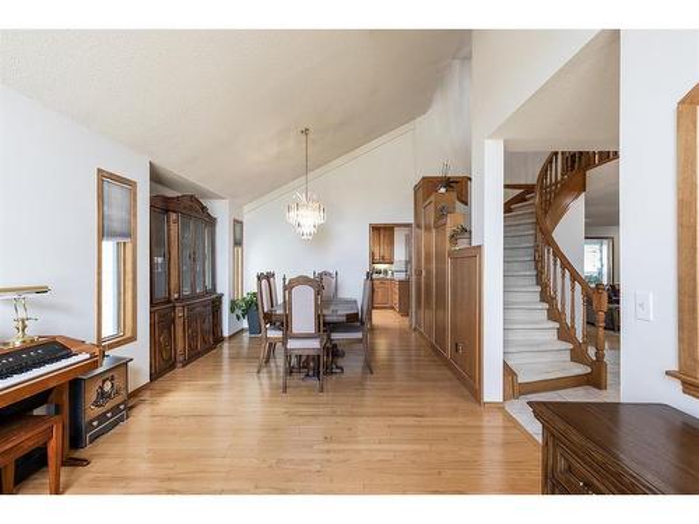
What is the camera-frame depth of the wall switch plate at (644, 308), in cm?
147.5
